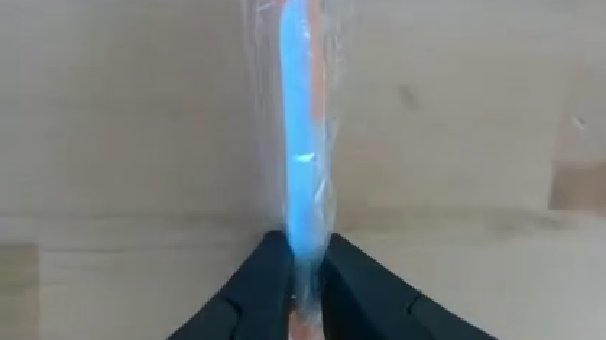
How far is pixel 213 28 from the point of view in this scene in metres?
0.079

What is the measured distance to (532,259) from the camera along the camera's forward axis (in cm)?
10.1

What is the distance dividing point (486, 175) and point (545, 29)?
30mm

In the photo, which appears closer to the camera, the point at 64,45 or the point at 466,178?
the point at 64,45

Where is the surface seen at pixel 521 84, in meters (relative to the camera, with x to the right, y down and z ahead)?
(0.043, -0.017, 0.097)

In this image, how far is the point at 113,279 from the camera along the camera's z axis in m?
0.082

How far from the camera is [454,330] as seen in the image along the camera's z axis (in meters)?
0.063

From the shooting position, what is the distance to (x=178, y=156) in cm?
8.4

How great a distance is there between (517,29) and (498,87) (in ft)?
0.037

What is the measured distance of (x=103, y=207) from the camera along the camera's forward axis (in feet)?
0.270

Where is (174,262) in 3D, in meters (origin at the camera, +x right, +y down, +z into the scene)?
(-0.024, 0.017, 0.085)

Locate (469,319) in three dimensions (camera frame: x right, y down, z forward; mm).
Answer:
(35, 31, 102)

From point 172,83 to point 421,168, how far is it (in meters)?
0.050

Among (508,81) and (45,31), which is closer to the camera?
(45,31)

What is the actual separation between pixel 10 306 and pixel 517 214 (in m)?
0.099

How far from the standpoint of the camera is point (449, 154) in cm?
9.6

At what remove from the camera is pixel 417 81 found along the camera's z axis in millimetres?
91

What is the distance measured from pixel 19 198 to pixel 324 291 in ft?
0.188

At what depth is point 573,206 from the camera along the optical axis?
10.0 cm

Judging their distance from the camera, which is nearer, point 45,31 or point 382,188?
point 45,31

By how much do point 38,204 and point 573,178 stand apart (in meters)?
0.105
